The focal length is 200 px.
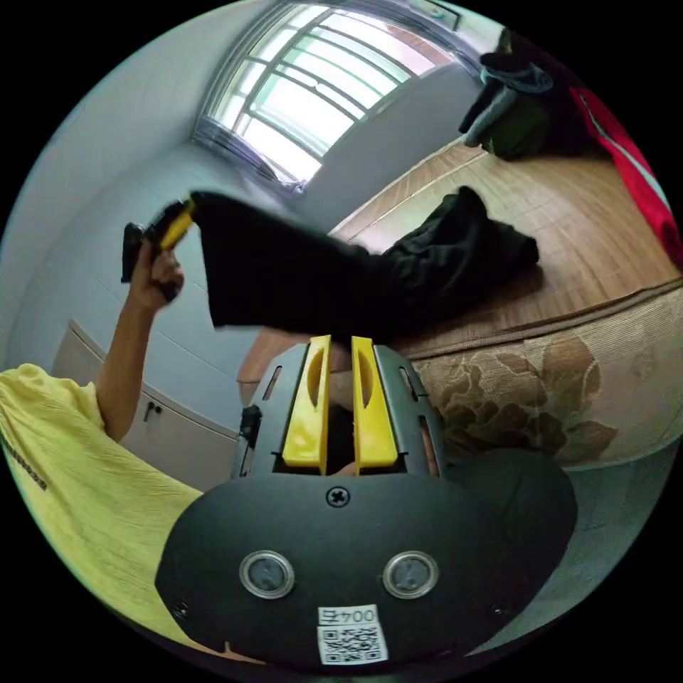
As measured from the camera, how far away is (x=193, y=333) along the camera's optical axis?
1605mm

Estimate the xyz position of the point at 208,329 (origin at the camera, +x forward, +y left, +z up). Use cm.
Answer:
(170.3, 126.7, 18.2)

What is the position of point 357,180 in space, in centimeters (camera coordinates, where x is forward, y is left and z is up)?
(196.1, -25.2, 208.3)

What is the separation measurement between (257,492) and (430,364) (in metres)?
0.25

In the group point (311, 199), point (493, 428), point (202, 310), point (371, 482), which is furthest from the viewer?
point (311, 199)

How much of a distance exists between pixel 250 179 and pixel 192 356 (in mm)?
2607

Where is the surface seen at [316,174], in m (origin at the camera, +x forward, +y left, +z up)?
(2.030, 0.269, 2.275)

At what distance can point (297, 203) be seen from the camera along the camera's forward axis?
2.50 metres

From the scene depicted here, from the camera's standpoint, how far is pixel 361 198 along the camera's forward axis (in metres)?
2.17

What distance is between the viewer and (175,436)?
1281 mm

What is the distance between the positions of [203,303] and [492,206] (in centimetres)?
219.3

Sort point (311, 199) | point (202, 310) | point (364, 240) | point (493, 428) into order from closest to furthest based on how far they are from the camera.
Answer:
1. point (493, 428)
2. point (364, 240)
3. point (202, 310)
4. point (311, 199)

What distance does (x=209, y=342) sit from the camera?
1.70m

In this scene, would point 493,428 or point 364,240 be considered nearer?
point 493,428

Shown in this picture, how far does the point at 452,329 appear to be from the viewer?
0.24 m

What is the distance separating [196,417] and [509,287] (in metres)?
2.12

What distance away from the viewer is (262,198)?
7.393ft

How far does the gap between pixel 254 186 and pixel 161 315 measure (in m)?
2.21

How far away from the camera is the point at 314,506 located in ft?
0.14

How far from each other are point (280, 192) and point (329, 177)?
804 millimetres

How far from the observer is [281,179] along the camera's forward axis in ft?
7.07

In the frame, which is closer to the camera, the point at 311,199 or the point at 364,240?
the point at 364,240

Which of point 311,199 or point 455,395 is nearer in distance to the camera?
point 455,395
